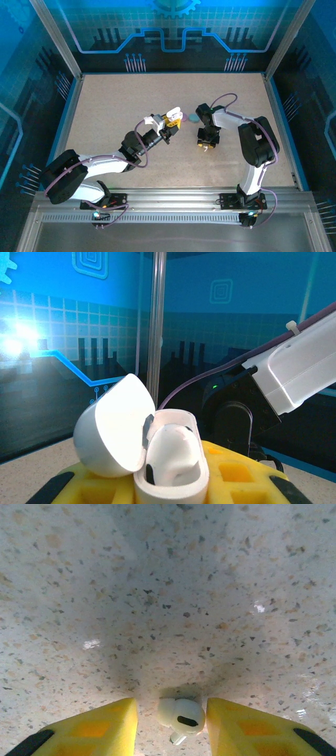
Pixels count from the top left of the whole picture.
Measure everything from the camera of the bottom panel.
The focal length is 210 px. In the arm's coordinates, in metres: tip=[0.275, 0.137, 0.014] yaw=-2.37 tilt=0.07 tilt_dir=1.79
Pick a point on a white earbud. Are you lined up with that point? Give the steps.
White earbud: pixel (181, 716)
Going straight down, the gripper lands at: (172, 708)
Gap right in the picture ≈ 0.004 m
Gap up in the picture ≈ 0.001 m
Picture right, in the arm's axes = (cos(yaw), sin(yaw)) = (cos(-2.37), sin(-2.37)) = (-0.717, -0.697)
Picture up, in the arm's axes = (-sin(yaw), cos(yaw)) = (0.697, -0.717)
Move = gap right · picture right + gap up · picture up = 0.004 · (-0.717, -0.697) + 0.001 · (0.697, -0.717) = (-0.002, -0.004) m
Target = tip + move = (0.275, 0.137) + (-0.002, -0.004) = (0.273, 0.133) m
Length of the move = √((-0.002)² + (-0.004)²) = 0.004 m
Lined up (within 0.02 m)? 0.004 < 0.02, so yes
